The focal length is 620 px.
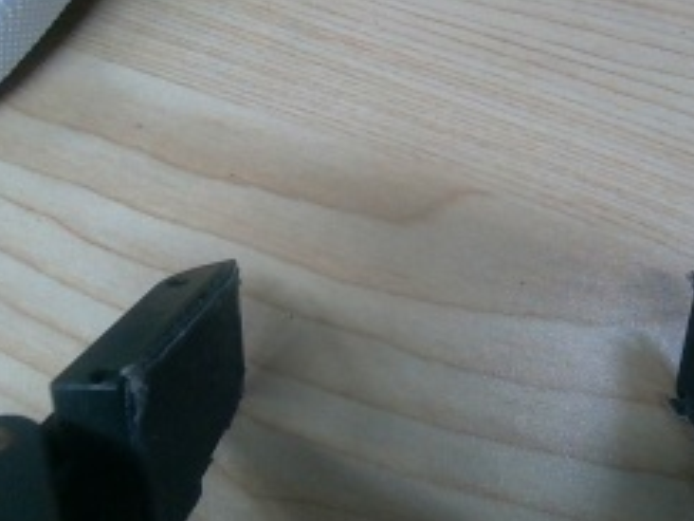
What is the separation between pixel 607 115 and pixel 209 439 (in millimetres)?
102

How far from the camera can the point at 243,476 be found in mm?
99

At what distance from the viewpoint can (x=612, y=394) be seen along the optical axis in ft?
0.326

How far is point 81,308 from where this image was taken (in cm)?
11.6

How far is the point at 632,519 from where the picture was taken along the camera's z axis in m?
0.090

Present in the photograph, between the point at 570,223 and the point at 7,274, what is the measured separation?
0.106 metres

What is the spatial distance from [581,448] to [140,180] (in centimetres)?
9.7

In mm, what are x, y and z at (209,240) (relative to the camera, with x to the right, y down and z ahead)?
(-26, -4, 120)

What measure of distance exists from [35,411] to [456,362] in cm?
7.1

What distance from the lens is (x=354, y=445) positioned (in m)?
0.100

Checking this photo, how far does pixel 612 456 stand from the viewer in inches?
3.73

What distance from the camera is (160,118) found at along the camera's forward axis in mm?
136

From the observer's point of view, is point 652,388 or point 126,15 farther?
point 126,15

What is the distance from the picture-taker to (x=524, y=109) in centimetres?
13.0

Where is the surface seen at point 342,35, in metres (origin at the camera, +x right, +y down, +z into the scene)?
(-0.001, -0.052, 0.144)

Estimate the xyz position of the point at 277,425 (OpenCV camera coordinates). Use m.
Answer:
(-0.011, 0.027, 0.102)

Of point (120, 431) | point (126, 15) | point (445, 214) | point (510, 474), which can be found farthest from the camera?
point (126, 15)

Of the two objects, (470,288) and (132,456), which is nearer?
(132,456)

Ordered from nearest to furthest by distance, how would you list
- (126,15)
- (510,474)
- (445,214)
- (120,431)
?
(120,431)
(510,474)
(445,214)
(126,15)

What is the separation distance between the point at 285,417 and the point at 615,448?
54 mm

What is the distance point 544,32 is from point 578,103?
2.2 cm

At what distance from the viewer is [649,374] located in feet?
0.330

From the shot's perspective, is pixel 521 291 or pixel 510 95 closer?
pixel 521 291
